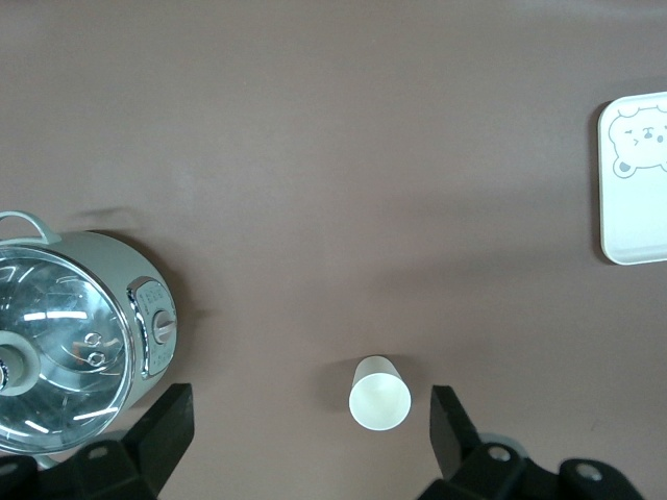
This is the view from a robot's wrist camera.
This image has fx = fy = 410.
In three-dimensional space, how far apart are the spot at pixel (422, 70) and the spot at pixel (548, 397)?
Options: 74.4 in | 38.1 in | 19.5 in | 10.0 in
19.5 in
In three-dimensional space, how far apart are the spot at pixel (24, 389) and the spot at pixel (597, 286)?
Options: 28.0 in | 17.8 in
28.0 in
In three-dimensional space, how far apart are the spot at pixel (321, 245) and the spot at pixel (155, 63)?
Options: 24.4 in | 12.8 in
12.8 in
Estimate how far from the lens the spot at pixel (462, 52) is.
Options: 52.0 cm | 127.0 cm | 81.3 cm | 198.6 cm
52.0 cm
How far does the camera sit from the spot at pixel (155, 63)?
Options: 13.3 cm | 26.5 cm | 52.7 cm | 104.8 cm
52.7 cm
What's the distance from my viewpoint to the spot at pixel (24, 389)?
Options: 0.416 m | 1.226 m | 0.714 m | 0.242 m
0.416 m
